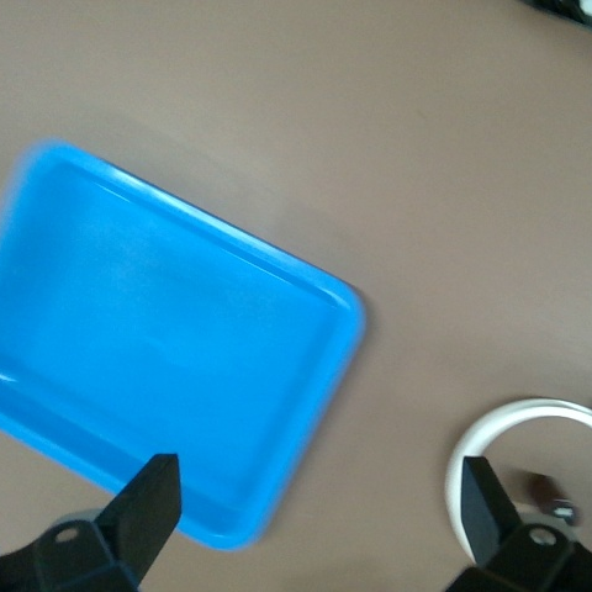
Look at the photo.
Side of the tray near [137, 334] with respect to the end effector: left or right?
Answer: left
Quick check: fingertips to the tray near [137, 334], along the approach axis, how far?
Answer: 28.0 centimeters
